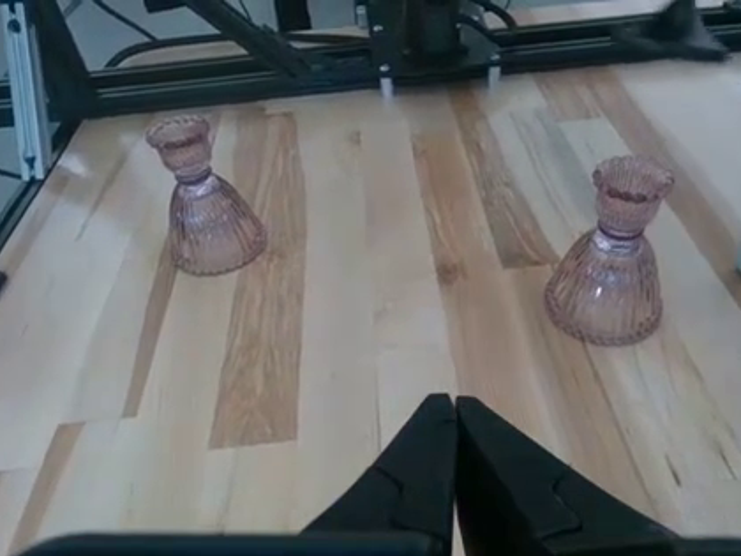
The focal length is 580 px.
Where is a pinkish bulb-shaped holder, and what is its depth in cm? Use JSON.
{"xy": [604, 288], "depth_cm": 31.6}
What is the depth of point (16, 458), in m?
0.299
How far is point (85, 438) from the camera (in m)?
0.305
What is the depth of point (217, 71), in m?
0.586
